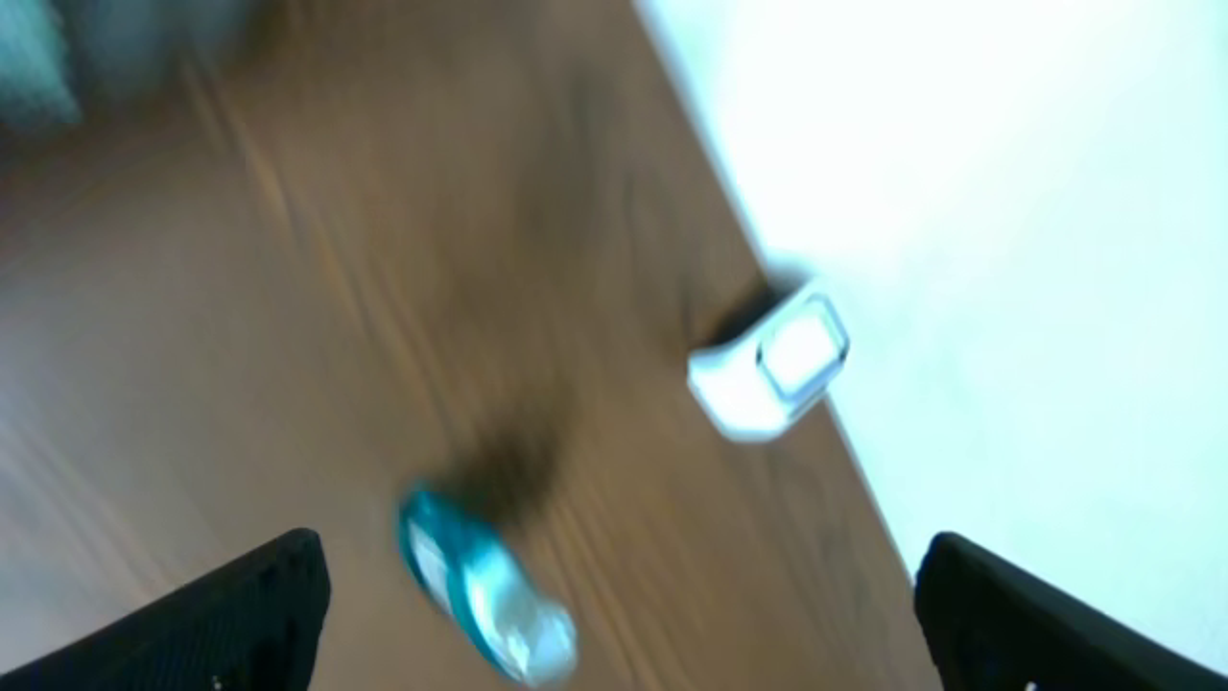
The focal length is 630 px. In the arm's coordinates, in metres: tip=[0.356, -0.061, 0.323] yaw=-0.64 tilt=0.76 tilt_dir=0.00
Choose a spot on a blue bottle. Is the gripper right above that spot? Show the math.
Blue bottle: at (519, 626)
Spot straight below the gripper: (268, 386)
Gap right in the image ≈ 0.092 m
Gap up in the image ≈ -0.115 m
Image right, in the arm's axes = (cos(yaw), sin(yaw)) = (cos(-0.64), sin(-0.64)) = (0.802, -0.597)
Image up, in the arm's axes = (-sin(yaw), cos(yaw)) = (0.597, 0.802)
Move = gap right × image right + gap up × image up = 0.092 × (0.802, -0.597) + (-0.115) × (0.597, 0.802) = (0.005, -0.147) m
New position = tip + move = (0.356, -0.061) + (0.005, -0.147) = (0.361, -0.208) m
Distance to move = √(0.005² + (-0.147)²) = 0.147 m
Lined up (within 0.02 m)? 0.147 ≥ 0.02, so no
